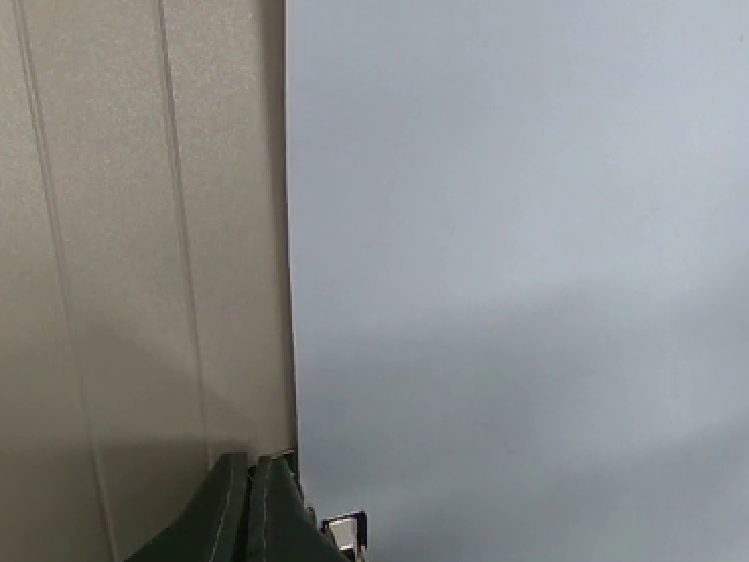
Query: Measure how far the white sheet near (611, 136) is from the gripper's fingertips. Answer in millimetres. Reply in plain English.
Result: Estimated at 102 millimetres.
